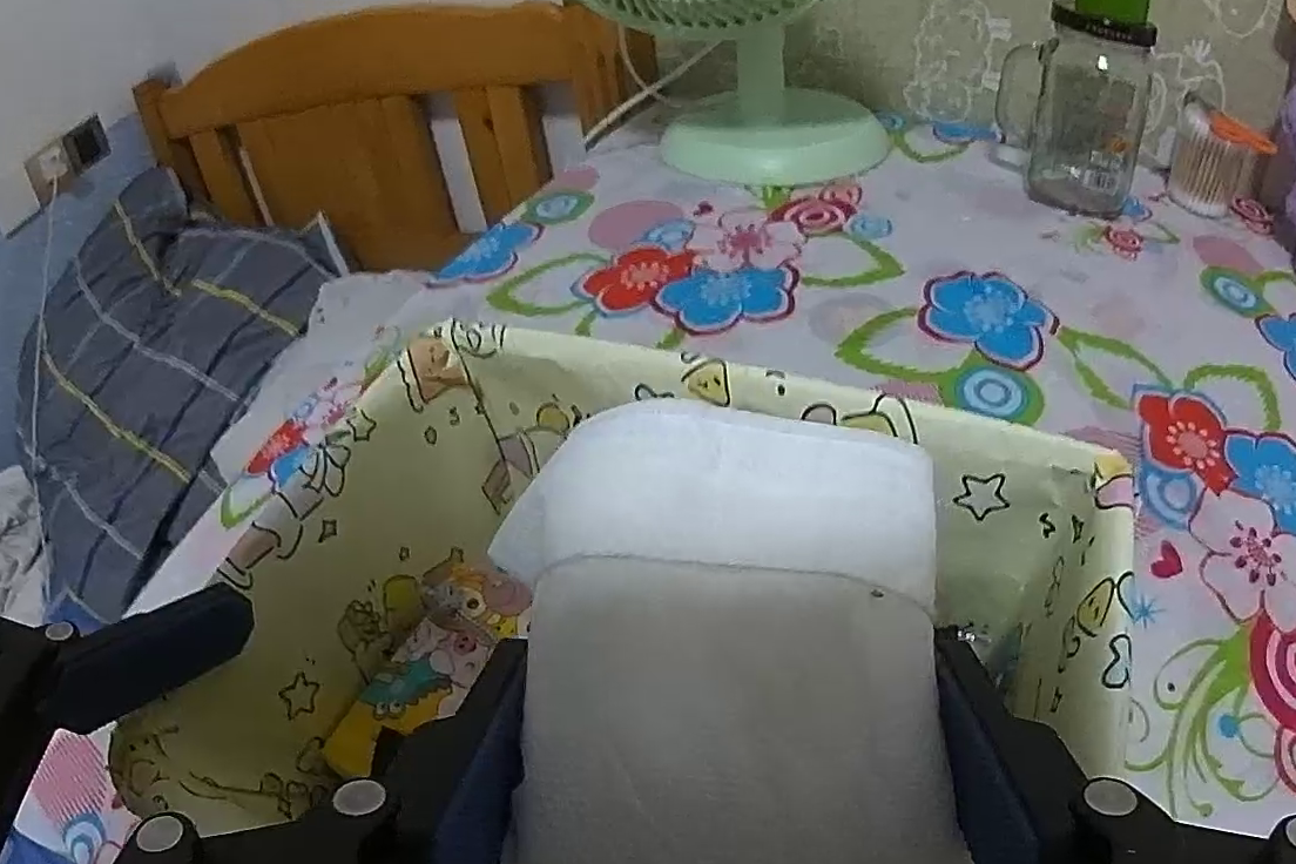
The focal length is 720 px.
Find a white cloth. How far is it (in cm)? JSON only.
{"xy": [734, 754], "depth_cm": 9.2}
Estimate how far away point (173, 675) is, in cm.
11.3
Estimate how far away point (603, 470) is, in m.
0.12
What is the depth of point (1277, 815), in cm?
16.6
